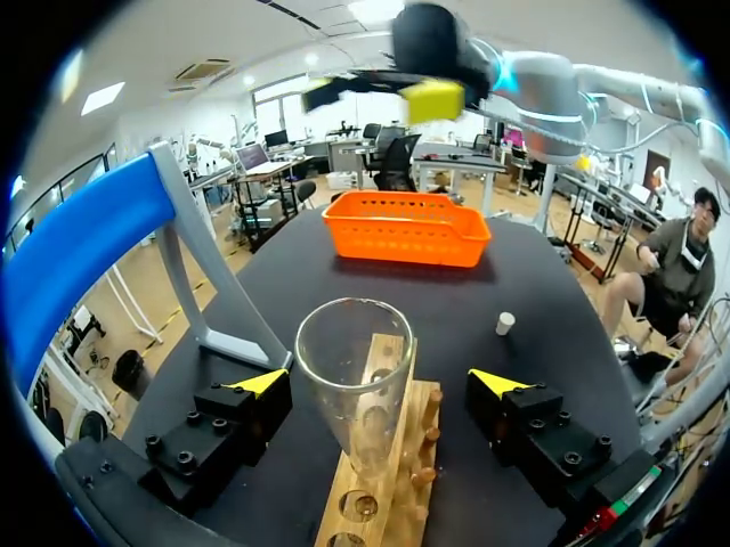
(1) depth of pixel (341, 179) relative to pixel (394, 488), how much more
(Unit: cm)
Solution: 325.2
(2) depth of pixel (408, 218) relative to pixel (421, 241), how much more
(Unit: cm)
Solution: 12.3
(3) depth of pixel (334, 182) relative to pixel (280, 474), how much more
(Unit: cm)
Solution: 329.6
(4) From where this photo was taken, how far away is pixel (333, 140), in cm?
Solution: 363.5
